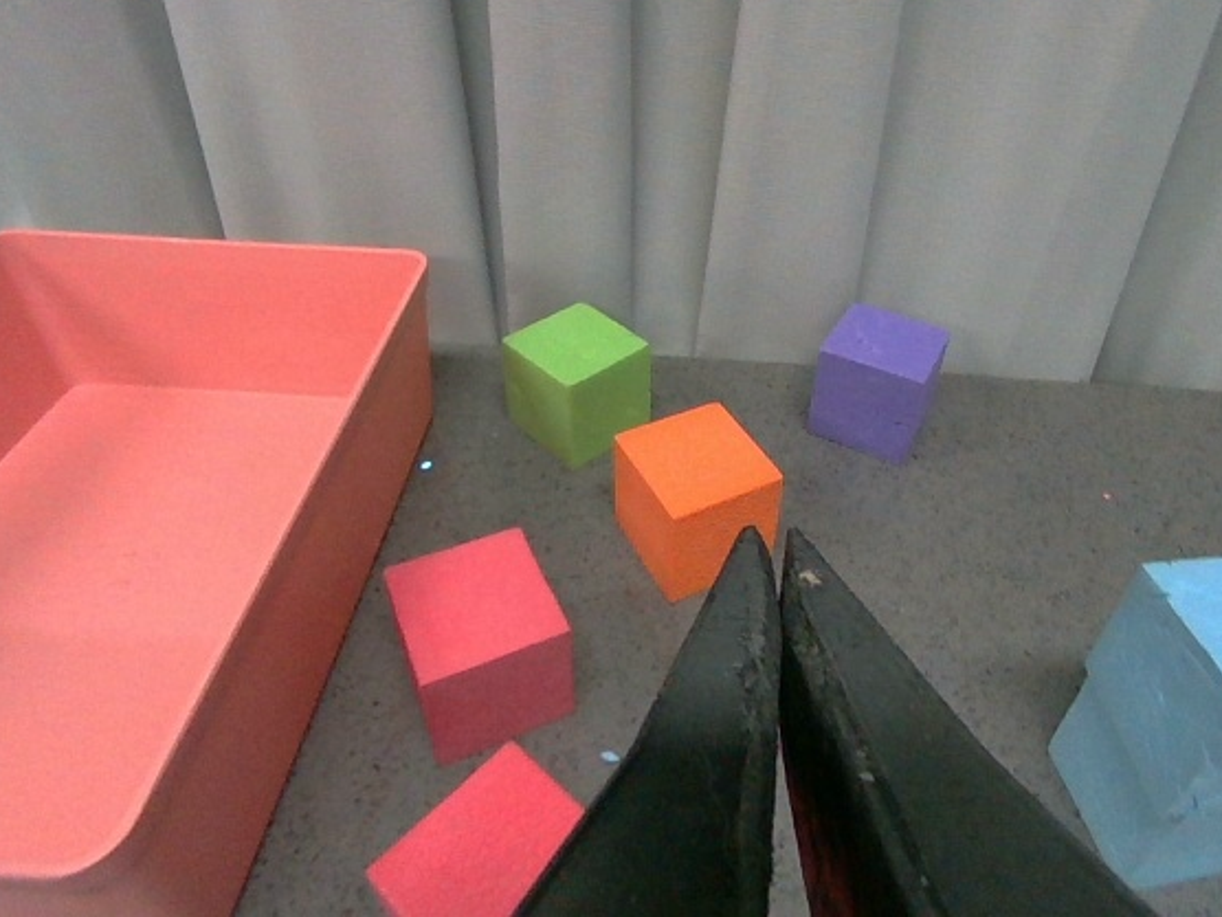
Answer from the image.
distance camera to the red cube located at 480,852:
27.0 cm.
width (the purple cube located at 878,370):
6.6 cm.
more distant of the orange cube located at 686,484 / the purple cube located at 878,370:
The purple cube.
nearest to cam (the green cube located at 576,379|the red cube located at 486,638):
The red cube.
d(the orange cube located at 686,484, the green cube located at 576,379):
10.1 cm.
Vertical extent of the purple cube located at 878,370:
6.4 cm.
